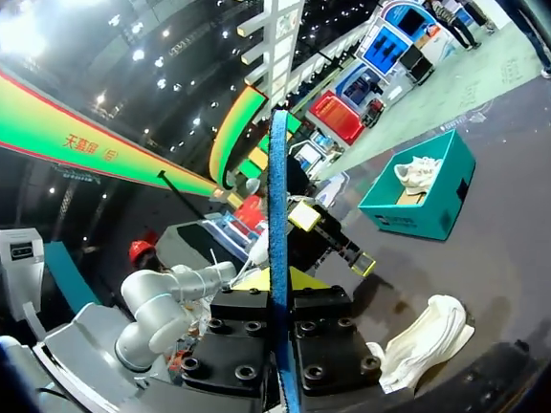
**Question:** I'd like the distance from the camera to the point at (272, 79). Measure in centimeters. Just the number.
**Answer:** 706.6

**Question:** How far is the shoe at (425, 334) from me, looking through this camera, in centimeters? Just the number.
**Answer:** 21.4

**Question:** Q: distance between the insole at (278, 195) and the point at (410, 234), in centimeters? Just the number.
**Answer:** 62.1

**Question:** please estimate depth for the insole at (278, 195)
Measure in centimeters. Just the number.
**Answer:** 9.1

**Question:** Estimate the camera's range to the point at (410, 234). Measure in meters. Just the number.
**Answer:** 0.534

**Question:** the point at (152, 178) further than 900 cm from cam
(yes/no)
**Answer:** No

